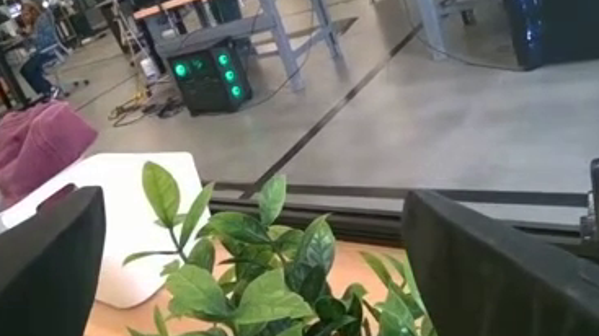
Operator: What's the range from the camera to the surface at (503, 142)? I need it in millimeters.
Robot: Roughly 2159 mm
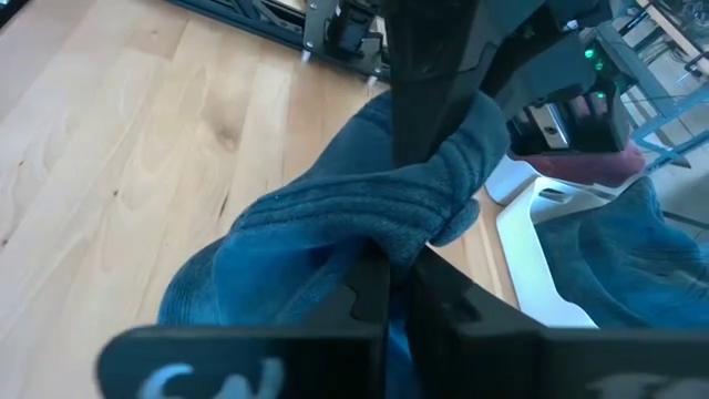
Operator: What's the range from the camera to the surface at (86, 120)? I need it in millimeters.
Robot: Roughly 321 mm
